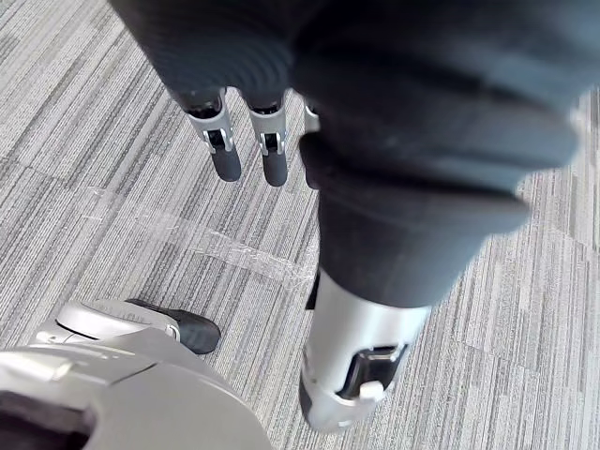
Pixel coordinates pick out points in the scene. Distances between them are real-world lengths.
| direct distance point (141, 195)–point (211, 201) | 12.9 centimeters |
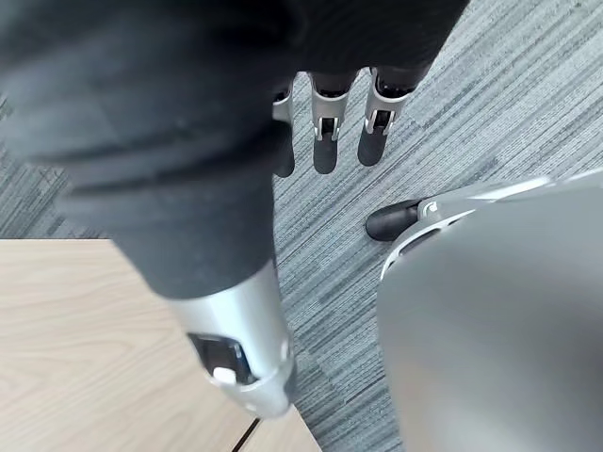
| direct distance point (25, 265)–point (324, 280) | 48.4 centimeters |
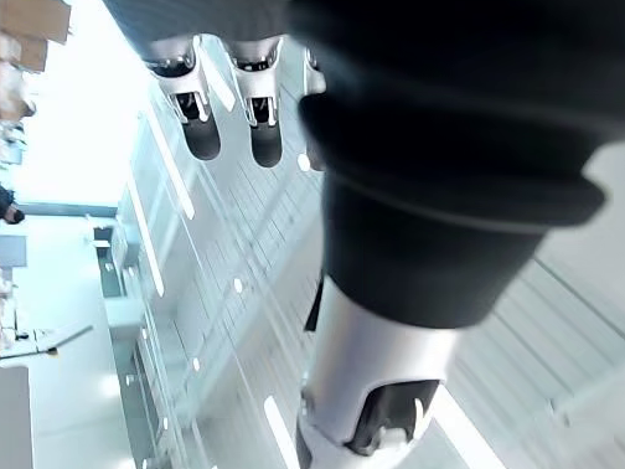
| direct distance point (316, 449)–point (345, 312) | 7.5 centimeters |
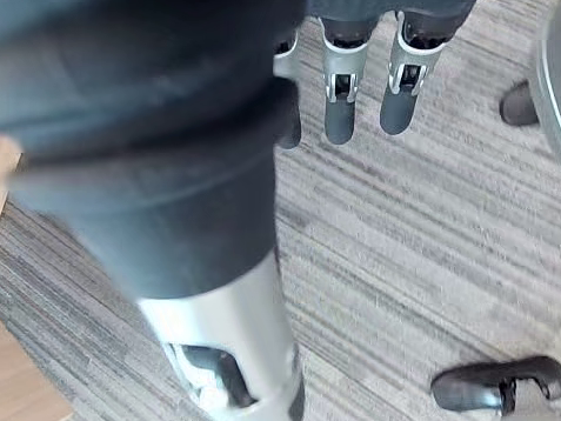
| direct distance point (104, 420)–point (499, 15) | 105.1 centimeters |
